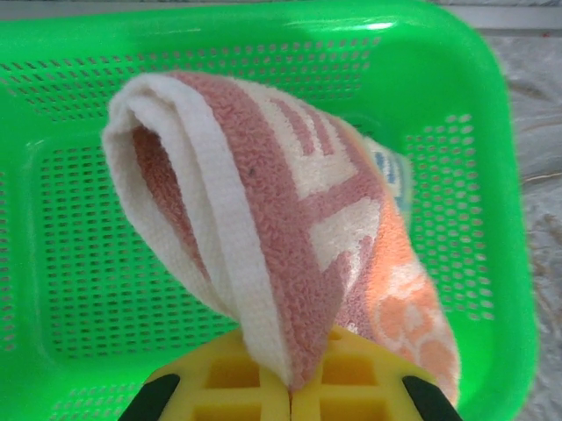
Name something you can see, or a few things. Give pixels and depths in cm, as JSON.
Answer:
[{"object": "green basket", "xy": [263, 26], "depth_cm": 19.6}, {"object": "striped towel", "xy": [290, 228], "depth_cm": 7.0}]

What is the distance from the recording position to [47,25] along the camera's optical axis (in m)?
0.186

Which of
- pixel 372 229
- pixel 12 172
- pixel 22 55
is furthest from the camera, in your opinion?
pixel 12 172

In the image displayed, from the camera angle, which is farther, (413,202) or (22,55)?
(413,202)

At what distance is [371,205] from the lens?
0.100 meters

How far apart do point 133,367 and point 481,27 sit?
1.363 ft

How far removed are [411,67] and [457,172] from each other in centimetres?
7.5

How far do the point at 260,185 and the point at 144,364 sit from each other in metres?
0.261

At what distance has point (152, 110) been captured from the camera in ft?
0.234

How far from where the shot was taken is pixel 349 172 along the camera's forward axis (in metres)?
0.095

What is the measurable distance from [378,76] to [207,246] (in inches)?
8.69

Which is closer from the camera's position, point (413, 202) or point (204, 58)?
point (204, 58)

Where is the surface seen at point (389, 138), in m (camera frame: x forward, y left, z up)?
(0.283, -0.086, 0.060)

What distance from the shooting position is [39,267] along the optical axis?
10.68 inches

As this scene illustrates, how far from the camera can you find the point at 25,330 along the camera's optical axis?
263 millimetres

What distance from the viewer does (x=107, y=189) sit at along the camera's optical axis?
276 millimetres

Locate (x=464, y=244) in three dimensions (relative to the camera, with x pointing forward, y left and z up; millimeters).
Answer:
(222, -116, -22)

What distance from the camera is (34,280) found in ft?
0.883
